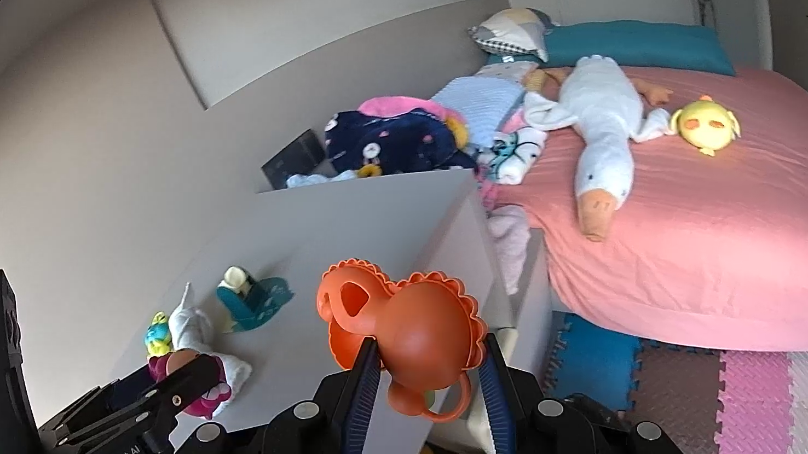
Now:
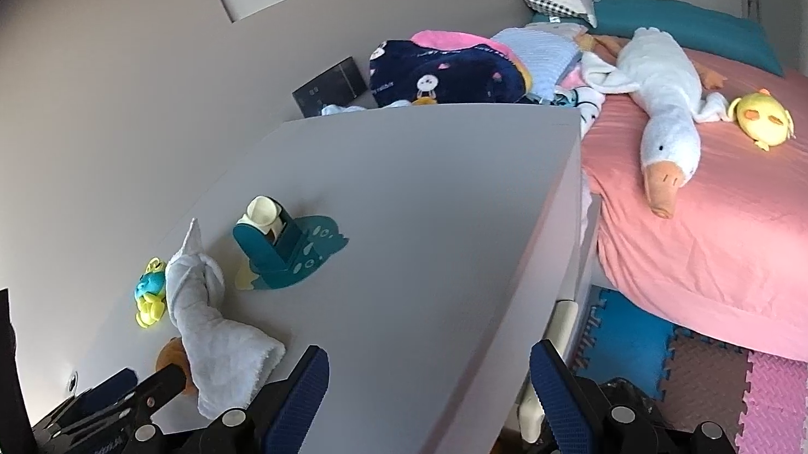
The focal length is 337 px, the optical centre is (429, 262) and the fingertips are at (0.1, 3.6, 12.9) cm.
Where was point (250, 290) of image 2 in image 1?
[231, 332]
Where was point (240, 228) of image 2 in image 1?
[220, 290]
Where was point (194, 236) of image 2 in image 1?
[189, 295]
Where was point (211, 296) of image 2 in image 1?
[204, 337]
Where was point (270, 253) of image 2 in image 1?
[242, 306]
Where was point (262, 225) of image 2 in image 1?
[235, 287]
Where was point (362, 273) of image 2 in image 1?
[300, 317]
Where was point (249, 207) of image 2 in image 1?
[226, 274]
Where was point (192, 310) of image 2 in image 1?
[191, 346]
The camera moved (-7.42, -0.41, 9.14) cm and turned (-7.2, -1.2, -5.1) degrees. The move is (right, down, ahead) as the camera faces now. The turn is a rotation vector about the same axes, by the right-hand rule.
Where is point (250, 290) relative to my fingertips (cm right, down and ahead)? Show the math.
Same point in image 1: (231, 332)
Lens distortion: too large to triangulate
Depth by eye ≈ 23.6 cm
Right of the camera ≈ -14.0 cm
Down from the camera ≈ 2.1 cm
From the fingertips = (right, down, depth) − fingertips = (-14.0, 2.1, 23.6) − (0.1, 3.6, 12.9) = (-14.1, -1.5, 10.7) cm
Would the fingertips close on that exact spot? no
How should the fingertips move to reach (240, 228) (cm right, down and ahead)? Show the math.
Same point in image 1: (220, 290)
Lens distortion: too large to triangulate
Depth by eye ≈ 21.5 cm
Right of the camera ≈ -13.7 cm
Down from the camera ≈ -2.4 cm
From the fingertips = (right, down, depth) − fingertips = (-13.7, -2.4, 21.5) − (0.1, 3.6, 12.9) = (-13.8, -6.0, 8.6) cm
Would the fingertips close on that exact spot? no
